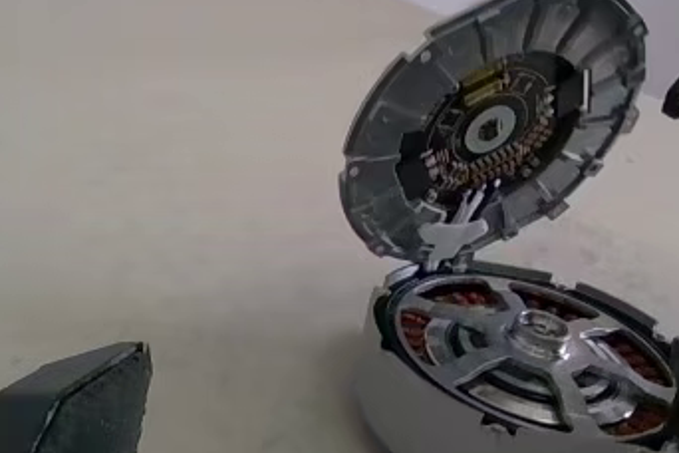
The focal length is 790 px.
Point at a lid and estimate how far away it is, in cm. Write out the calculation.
Pixel: (473, 142)
Edge pixels: (341, 194), (644, 49)
Apparent span = sqrt((644 - 341)^2 + (194 - 49)^2) = 336 px
Physical span ≈ 8.1 cm
Depth = focal length * physical span / apparent span = 790 * 8.1 / 336 = 19.0 cm
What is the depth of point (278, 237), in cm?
29.5
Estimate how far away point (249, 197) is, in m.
0.318
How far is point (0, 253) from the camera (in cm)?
24.7
